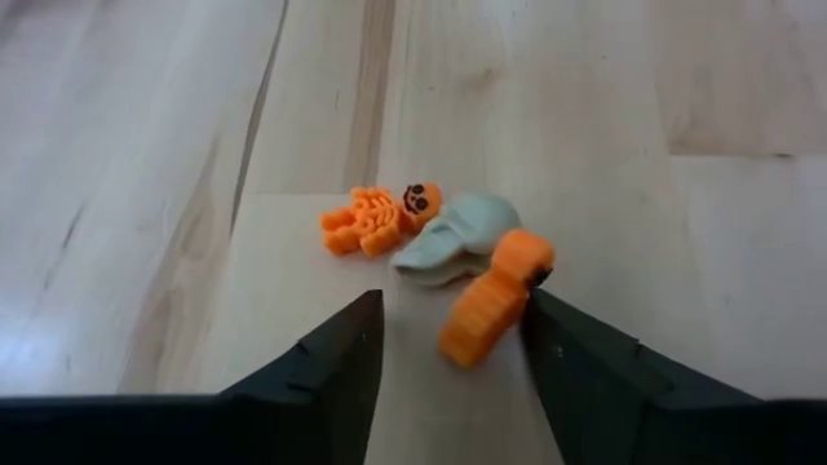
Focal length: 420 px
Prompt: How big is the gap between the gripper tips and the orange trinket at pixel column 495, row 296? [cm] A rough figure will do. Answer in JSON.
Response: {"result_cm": 2}

